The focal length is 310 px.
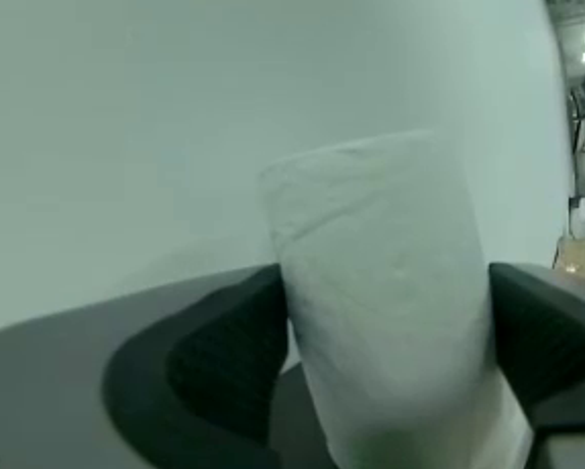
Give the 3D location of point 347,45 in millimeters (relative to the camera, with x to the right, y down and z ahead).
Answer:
(28, -109, 156)

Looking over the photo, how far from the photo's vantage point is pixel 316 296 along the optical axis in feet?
0.29

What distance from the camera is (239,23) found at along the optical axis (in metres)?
0.11

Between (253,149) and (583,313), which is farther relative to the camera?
(253,149)

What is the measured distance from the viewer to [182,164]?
4.55 inches

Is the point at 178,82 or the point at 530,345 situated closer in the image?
the point at 530,345

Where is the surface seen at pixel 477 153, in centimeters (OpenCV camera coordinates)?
(22.3, -8.7, 32.0)

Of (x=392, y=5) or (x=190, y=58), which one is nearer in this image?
(x=190, y=58)

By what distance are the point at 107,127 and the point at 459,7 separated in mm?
386

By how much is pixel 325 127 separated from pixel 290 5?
6.7cm

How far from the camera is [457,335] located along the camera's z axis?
81 mm

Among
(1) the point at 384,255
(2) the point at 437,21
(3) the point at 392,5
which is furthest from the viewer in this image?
(2) the point at 437,21

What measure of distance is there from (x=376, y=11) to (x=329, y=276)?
186 mm

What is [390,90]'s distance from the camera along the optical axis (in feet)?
0.62

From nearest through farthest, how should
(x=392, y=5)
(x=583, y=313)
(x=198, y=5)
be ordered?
(x=583, y=313), (x=198, y=5), (x=392, y=5)

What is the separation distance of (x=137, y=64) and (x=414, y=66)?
0.20 meters

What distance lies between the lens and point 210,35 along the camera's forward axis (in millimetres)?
109

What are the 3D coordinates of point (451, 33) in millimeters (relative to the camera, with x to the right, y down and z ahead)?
(164, -209, 248)

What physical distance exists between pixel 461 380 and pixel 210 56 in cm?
14.3

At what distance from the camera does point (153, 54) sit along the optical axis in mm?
99

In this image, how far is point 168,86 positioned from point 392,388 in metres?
0.12

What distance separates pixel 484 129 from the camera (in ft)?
1.10

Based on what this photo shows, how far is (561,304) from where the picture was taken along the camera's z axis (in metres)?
0.05
